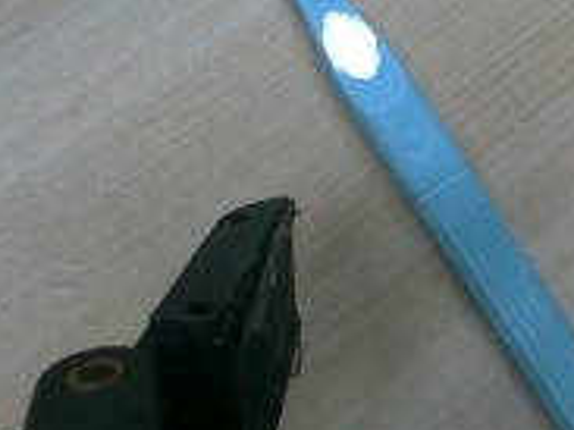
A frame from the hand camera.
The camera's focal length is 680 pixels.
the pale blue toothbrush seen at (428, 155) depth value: 12cm.
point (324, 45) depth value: 12cm.
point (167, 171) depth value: 13cm.
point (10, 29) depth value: 13cm.
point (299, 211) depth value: 13cm.
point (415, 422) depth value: 13cm.
